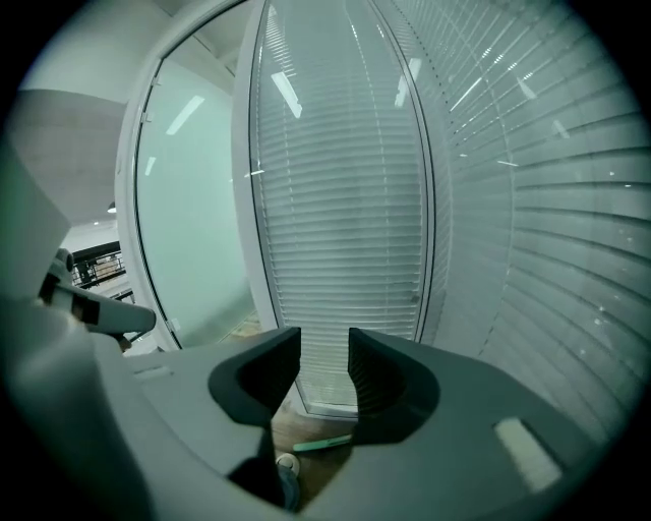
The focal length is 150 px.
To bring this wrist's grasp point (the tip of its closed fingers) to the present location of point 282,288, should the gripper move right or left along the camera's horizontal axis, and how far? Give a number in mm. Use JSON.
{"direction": "left", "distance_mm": 117}

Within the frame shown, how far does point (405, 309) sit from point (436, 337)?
0.363 feet

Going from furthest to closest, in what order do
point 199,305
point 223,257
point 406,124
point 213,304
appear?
point 223,257
point 213,304
point 199,305
point 406,124

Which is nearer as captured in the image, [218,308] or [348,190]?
[348,190]

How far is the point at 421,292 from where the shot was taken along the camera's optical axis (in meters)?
0.343

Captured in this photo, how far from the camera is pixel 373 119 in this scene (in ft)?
0.923

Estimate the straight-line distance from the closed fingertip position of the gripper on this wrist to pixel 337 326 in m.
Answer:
0.346

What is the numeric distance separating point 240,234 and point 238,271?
1198mm

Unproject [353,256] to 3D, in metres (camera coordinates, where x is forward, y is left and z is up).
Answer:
(0.367, -0.065, -0.003)

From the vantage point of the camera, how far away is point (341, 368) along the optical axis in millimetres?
456

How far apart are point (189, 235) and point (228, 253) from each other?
1.301 ft

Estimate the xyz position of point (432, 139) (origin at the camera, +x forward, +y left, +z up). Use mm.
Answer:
(236, -220, 240)

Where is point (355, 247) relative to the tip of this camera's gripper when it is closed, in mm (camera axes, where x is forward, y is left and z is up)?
(254, -76, 72)

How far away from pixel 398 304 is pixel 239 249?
1.472m

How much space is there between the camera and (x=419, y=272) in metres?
0.345

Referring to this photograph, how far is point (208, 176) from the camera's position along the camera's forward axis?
1.004 metres

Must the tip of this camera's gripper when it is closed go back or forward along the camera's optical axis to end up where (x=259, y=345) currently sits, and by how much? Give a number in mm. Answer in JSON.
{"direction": "back", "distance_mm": 44}

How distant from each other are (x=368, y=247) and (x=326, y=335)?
0.286m

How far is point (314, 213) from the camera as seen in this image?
0.357 metres

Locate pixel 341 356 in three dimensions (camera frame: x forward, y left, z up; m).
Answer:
(0.442, -0.047, -0.325)

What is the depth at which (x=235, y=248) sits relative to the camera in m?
1.345

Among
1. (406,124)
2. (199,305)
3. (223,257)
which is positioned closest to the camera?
(406,124)

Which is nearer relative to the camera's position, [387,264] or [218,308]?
[387,264]

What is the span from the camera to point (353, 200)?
0.337 meters

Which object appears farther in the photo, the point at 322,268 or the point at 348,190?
the point at 322,268

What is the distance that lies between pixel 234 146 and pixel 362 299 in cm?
52.6

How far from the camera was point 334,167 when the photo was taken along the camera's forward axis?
0.326 metres
